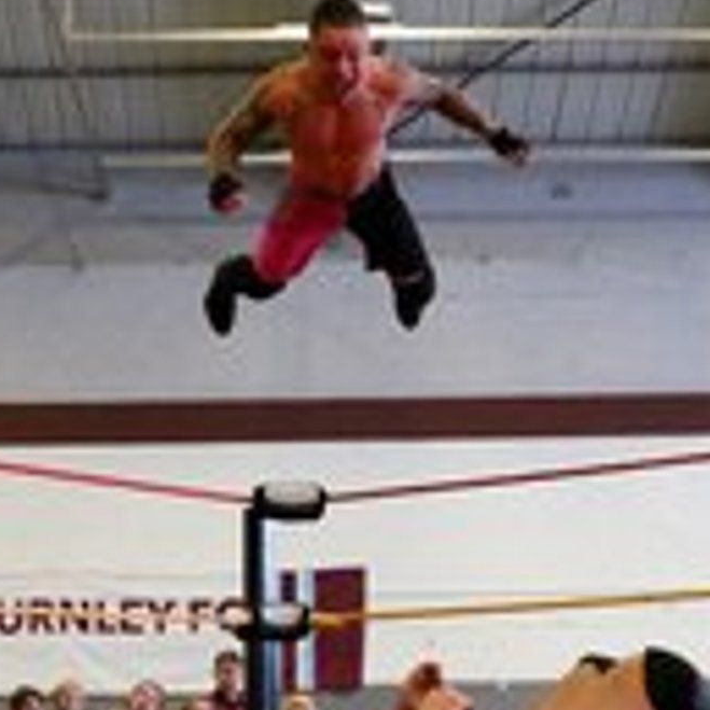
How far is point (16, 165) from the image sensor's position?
34.4ft

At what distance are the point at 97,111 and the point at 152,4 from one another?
0.95 m

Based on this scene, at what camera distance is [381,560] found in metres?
9.80

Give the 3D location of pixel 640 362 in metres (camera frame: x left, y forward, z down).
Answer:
(-1.53, 10.30, 0.04)

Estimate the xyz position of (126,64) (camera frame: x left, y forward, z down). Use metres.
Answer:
(1.16, 9.75, -1.48)

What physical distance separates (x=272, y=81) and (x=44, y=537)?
5.99 metres

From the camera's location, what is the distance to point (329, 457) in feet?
33.0

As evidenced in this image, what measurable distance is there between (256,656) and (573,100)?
22.5 feet

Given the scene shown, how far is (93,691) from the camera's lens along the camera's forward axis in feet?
30.9

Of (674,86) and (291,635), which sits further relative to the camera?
(674,86)

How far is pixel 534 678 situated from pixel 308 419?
1798 mm

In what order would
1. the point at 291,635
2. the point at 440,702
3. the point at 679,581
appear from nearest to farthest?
1. the point at 440,702
2. the point at 291,635
3. the point at 679,581

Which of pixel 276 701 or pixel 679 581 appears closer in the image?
pixel 276 701

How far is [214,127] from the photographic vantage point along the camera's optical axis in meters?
10.2

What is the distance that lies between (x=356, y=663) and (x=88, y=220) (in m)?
2.86

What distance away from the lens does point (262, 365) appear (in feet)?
33.6

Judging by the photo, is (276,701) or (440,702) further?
(276,701)

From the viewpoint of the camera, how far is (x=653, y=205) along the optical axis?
10590 millimetres

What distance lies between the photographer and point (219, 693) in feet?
21.1

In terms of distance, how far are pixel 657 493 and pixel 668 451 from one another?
33cm

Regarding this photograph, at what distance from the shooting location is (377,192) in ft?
14.1

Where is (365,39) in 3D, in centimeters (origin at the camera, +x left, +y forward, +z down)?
(-2, 396, -65)

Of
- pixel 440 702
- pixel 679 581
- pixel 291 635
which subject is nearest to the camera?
pixel 440 702
